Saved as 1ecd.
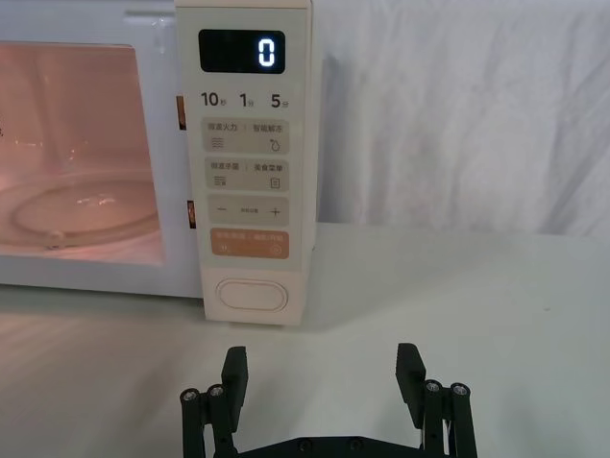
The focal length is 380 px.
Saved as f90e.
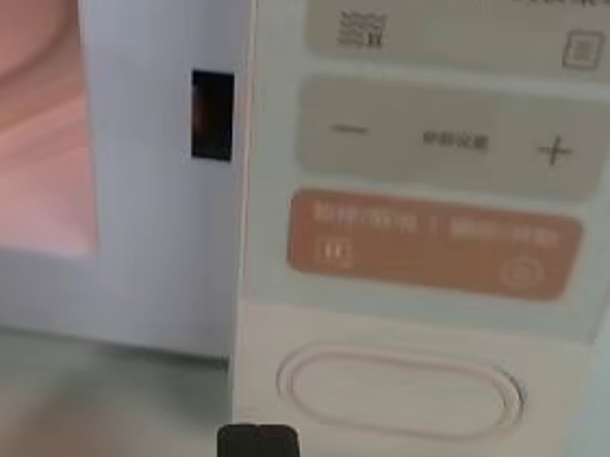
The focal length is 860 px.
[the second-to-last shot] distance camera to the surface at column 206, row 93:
240 millimeters.
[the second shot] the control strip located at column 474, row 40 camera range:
154 millimeters.
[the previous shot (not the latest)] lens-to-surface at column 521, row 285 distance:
407 millimeters.
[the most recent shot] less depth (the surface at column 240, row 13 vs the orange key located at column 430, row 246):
The surface at column 240, row 13.
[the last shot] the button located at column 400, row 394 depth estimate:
213 millimeters.
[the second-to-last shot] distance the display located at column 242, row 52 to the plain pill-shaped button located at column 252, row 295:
176 millimeters.
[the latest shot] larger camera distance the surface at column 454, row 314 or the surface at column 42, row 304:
The surface at column 42, row 304.
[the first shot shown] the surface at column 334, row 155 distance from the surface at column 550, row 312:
353 millimeters.
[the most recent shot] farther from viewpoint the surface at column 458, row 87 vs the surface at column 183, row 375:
The surface at column 183, row 375.
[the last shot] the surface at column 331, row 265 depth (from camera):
190 millimeters.
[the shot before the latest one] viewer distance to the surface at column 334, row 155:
587 millimeters.
